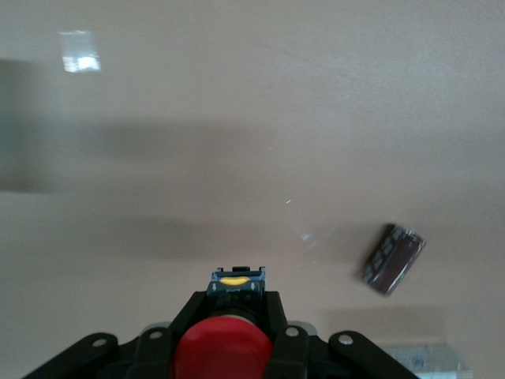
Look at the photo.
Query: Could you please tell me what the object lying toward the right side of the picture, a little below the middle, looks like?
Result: It is a dark, shiny cylinder with pale markings along its side, which looks like an electrolytic capacitor.
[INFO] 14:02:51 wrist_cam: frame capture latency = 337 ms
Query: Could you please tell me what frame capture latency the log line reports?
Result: The log line reports a frame capture latency of 337 ms.
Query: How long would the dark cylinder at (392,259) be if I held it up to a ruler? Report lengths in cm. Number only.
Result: 6.3
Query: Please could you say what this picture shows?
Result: A black gripper with a rounded red part reaches in from the bottom edge, with a small blue and yellow component at its tip, while a dark cylinder and a partly visible translucent item lie on a pale, shiny surface to the right.
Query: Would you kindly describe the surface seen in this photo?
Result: It is a smooth, slightly glossy, pale greyish-beige surface with soft shadows and reflections on it.
